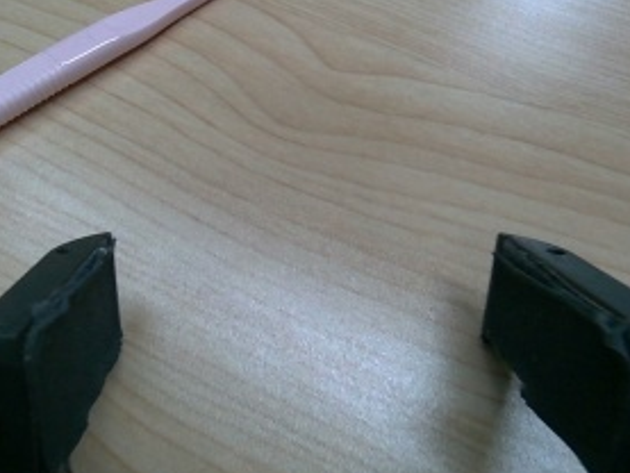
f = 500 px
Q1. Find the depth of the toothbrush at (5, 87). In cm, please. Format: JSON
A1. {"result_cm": 12.1}

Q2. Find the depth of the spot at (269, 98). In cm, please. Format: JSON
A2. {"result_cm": 13.5}

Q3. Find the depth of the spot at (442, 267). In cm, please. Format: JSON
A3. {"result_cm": 11.7}

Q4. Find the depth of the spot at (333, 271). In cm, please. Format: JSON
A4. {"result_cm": 11.3}

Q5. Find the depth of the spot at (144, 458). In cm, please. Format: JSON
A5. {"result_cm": 9.1}

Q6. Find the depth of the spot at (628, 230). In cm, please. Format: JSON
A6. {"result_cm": 12.6}

